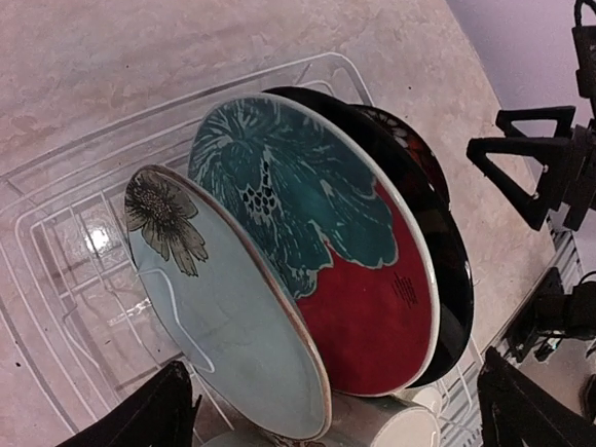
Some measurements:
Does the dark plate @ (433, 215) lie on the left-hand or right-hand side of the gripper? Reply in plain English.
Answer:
The side of the gripper that the dark plate @ (433, 215) is on is the right.
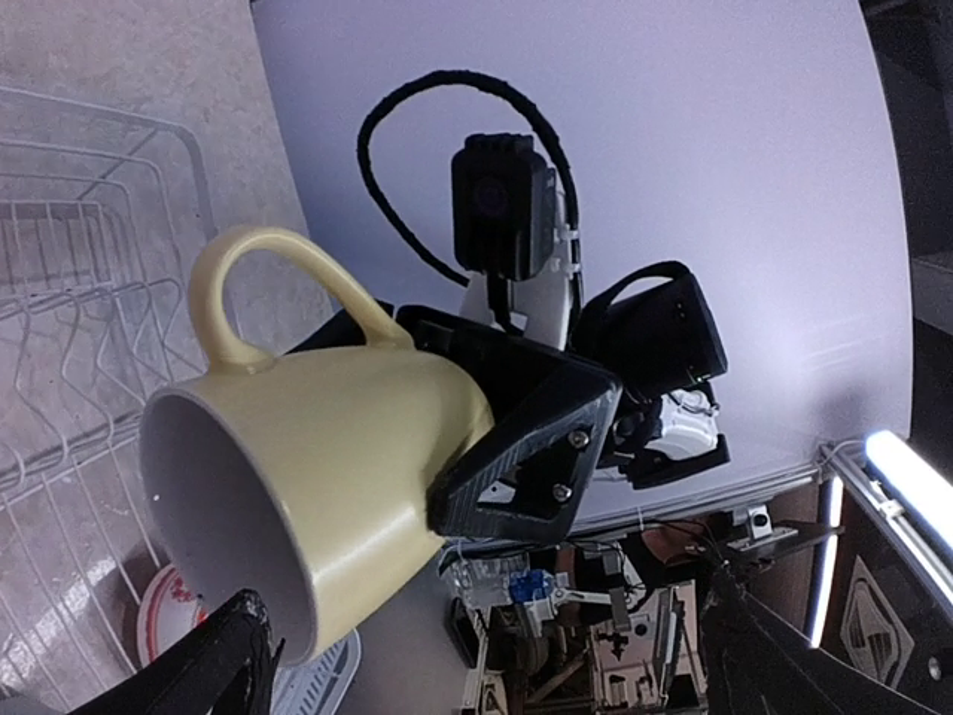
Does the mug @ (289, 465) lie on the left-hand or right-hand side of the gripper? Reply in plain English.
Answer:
The side of the gripper that the mug @ (289, 465) is on is the left.
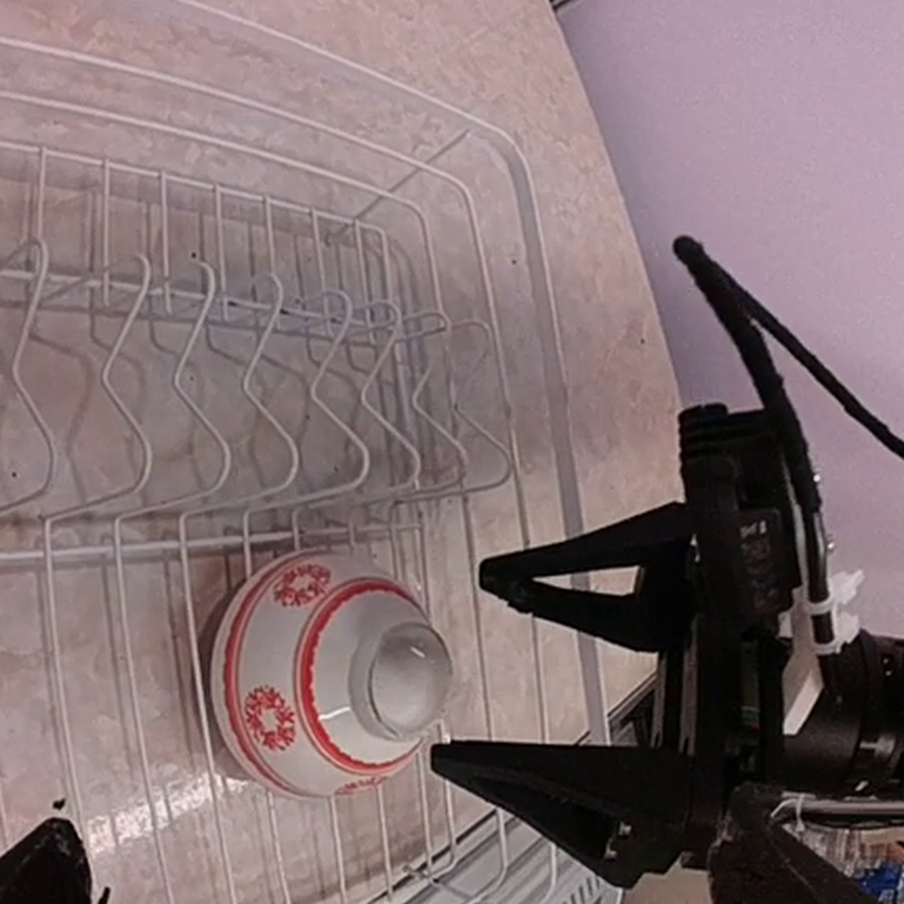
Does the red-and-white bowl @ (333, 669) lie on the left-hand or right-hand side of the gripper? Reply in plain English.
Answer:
The side of the gripper that the red-and-white bowl @ (333, 669) is on is the left.
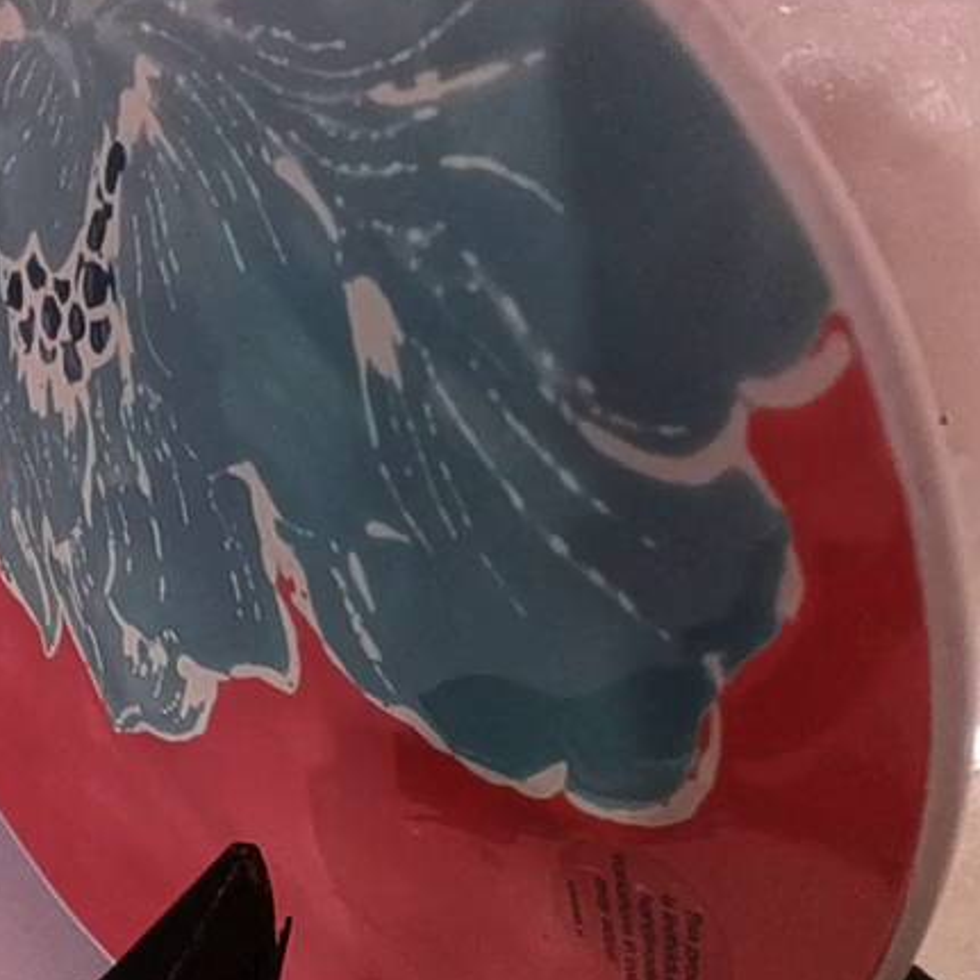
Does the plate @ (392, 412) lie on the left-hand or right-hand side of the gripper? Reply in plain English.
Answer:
The side of the gripper that the plate @ (392, 412) is on is the left.
